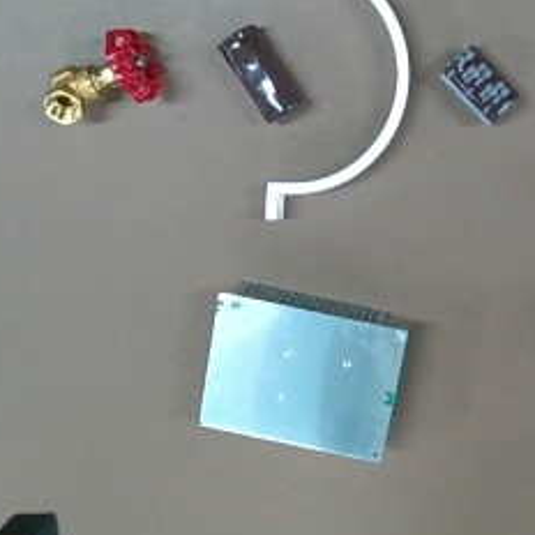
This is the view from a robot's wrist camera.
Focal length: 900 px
### Distance of the silver box at x=303, y=367 from the lens in centimeters?
60.7 cm

### is the silver box at x=303, y=367 over 6 cm wide
Write 1 for yes and 0 for no.
1

